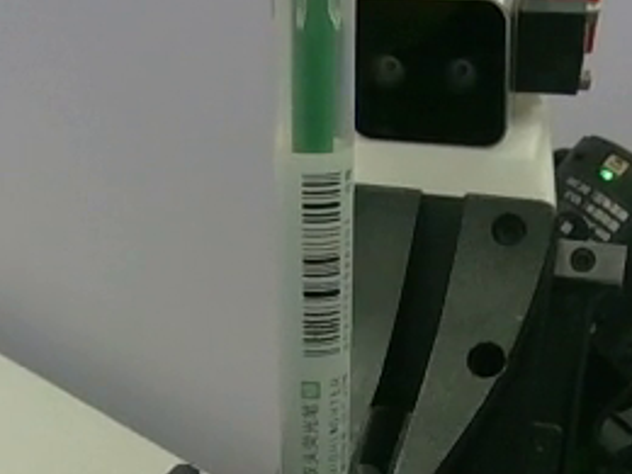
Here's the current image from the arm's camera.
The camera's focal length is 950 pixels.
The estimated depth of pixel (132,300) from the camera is 84 cm.
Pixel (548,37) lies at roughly 24 cm from the camera.
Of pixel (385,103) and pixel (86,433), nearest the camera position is pixel (385,103).
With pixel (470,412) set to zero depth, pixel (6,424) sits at 55 cm.
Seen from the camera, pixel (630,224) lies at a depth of 30 cm.
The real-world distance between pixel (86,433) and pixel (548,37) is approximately 63 cm.
